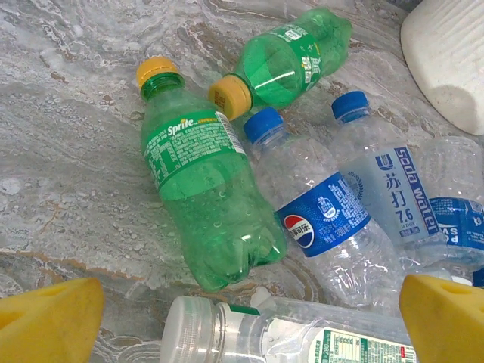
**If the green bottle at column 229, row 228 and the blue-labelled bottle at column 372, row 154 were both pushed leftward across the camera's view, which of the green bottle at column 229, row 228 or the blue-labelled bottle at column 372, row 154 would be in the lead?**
The green bottle

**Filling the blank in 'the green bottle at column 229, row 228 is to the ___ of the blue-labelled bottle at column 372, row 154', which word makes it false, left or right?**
Right

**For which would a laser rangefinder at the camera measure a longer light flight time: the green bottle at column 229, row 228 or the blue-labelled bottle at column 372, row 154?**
The blue-labelled bottle

